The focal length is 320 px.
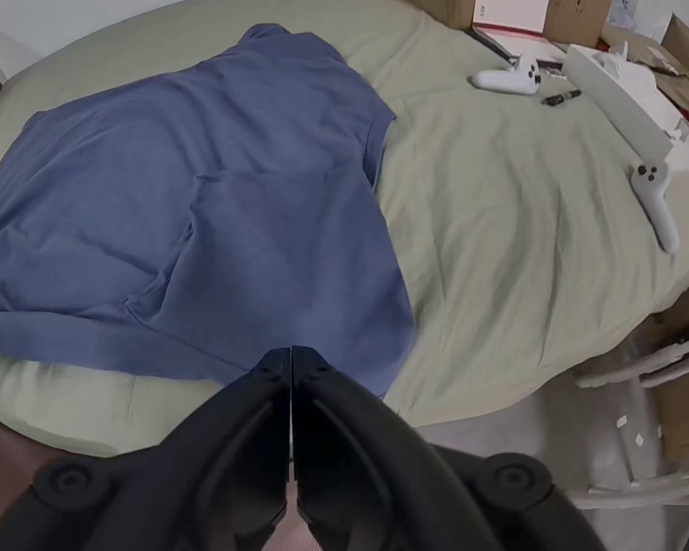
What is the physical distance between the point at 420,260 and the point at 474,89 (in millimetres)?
301

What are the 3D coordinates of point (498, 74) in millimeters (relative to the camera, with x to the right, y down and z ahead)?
(237, -273, 363)

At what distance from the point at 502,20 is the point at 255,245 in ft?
2.30

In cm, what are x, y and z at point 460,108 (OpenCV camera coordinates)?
(15.6, -20.3, 34.8)

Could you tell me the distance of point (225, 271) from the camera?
22.6cm

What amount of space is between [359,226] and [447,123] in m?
0.19

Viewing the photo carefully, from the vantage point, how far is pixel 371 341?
0.695 ft

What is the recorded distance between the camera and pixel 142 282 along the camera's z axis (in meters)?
0.22

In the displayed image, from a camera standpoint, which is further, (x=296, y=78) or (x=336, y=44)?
(x=336, y=44)

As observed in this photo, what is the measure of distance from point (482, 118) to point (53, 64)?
3.737 ft

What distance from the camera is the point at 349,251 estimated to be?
0.24 meters

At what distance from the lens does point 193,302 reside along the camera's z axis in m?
0.22

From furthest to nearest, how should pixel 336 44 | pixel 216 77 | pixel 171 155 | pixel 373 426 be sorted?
1. pixel 336 44
2. pixel 216 77
3. pixel 171 155
4. pixel 373 426

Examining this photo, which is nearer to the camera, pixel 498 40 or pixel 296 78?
pixel 296 78

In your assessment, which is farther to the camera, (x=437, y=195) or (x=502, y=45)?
(x=502, y=45)

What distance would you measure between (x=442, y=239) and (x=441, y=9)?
58.8cm

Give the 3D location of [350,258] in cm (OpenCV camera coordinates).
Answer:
(0.5, -1.3, 23.8)

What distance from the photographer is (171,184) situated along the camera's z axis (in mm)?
268

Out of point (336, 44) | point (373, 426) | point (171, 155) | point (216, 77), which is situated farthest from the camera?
point (336, 44)

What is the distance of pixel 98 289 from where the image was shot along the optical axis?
213 mm

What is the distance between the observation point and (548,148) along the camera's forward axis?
0.32m

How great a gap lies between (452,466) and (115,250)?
291 millimetres

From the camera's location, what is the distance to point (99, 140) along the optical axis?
30.9 cm
